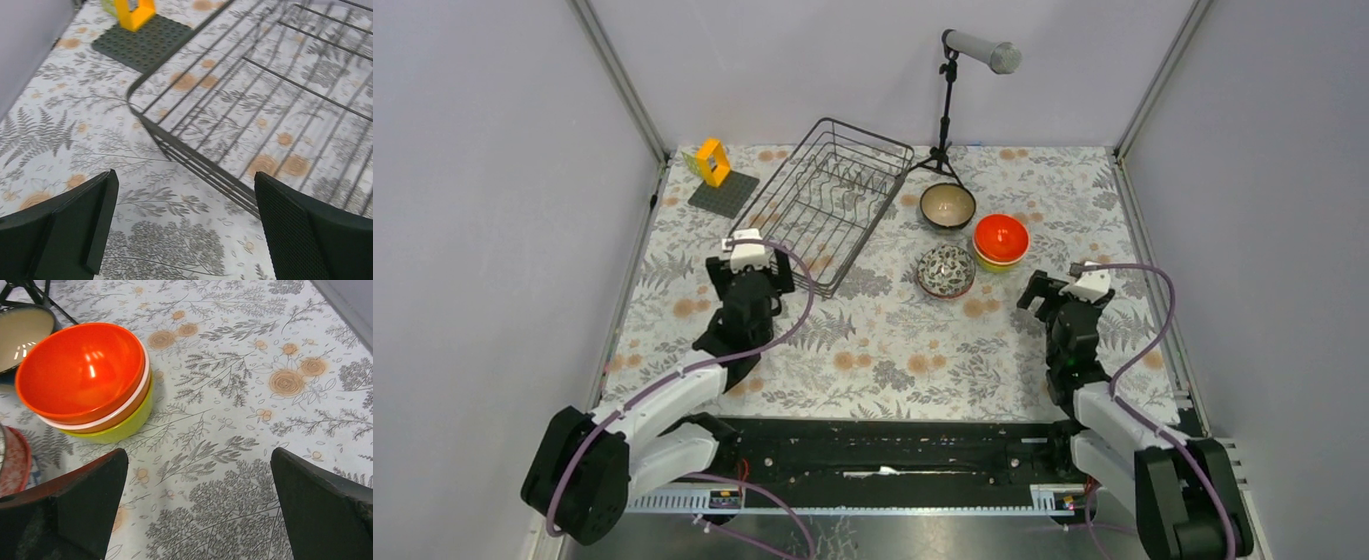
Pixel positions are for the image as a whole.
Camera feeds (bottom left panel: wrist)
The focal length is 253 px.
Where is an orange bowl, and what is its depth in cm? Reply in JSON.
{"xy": [78, 367], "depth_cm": 25.4}
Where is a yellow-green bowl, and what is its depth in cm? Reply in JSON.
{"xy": [125, 425], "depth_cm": 23.4}
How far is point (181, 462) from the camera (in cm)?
25.9
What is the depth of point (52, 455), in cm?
28.0
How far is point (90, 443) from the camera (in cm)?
28.3
